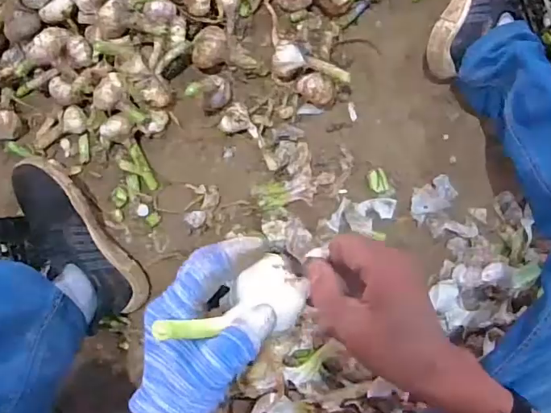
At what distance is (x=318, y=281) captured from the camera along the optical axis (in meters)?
0.345

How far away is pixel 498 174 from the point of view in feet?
2.253

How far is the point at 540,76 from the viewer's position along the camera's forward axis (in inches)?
20.21

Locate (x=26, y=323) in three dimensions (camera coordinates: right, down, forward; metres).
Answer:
(-0.268, 0.135, 0.485)

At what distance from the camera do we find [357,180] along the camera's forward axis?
26.64 inches

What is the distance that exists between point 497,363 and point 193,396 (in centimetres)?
30.8

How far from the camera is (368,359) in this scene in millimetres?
329

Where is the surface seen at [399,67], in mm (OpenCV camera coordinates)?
(187, -202, 702)

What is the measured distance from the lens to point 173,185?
68.9cm

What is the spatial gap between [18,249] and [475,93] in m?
0.677

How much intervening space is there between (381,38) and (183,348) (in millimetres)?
560

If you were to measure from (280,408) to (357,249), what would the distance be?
16.78 inches

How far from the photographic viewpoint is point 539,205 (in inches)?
19.64

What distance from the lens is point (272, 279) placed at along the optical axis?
34.2 centimetres

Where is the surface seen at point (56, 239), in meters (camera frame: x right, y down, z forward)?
(-0.291, 0.049, 0.617)

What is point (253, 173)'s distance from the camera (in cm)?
69.4
